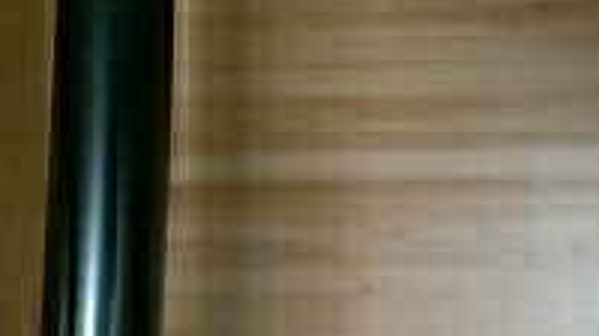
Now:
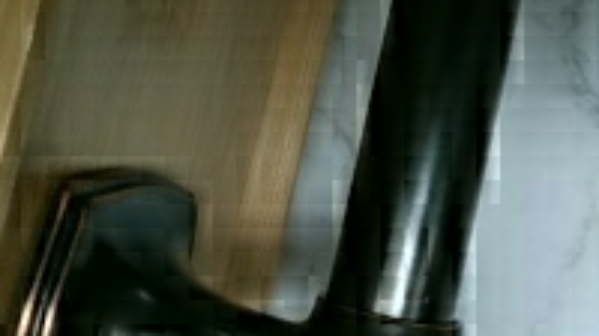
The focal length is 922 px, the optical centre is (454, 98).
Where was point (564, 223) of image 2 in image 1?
out of view
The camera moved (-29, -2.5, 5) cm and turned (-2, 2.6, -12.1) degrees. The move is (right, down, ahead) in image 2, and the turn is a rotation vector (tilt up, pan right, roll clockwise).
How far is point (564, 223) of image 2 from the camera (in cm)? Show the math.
Same point in image 1: out of view, so can't triangulate
Depth by eye ≈ 22.7 cm
